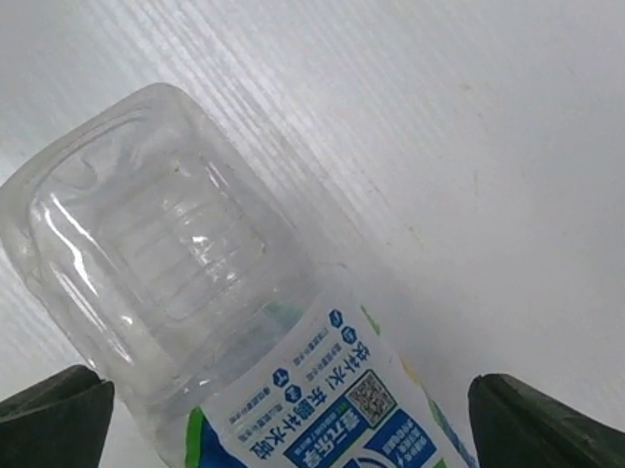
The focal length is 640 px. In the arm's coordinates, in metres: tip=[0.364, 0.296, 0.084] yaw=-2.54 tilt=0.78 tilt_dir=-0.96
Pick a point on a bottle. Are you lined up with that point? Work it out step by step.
Bottle: pixel (283, 409)
Going straight down, the gripper lands at: (287, 381)
Error right in the picture ~ -0.001 m
Error up in the picture ~ -0.004 m
Picture right, in the arm's axes = (cos(yaw), sin(yaw)) = (cos(-2.54), sin(-2.54)) = (-0.824, -0.566)
Picture up, in the arm's axes = (-sin(yaw), cos(yaw)) = (0.566, -0.824)
Move = error right * picture right + error up * picture up = -0.001 * (-0.824, -0.566) + (-0.004) * (0.566, -0.824) = (-0.001, 0.004) m
New position = tip + move = (0.364, 0.296) + (-0.001, 0.004) = (0.363, 0.300) m
Distance to move = sqrt((-0.001)**2 + 0.004**2) = 0.004 m
Lined up (within 0.02 m)? 0.004 < 0.02, so yes
